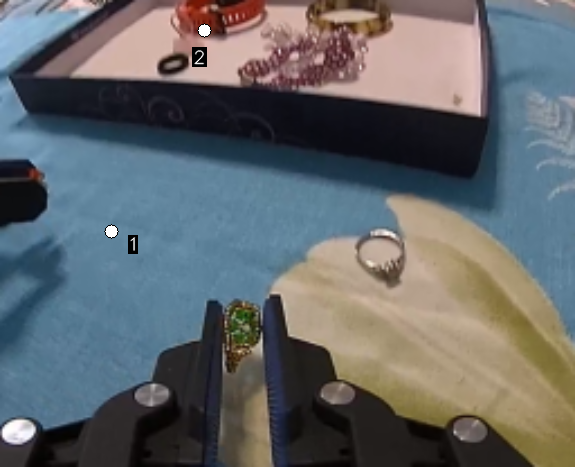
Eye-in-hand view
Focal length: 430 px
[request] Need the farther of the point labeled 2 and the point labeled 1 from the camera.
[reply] the point labeled 2
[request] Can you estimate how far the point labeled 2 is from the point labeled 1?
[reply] approx. 191 mm
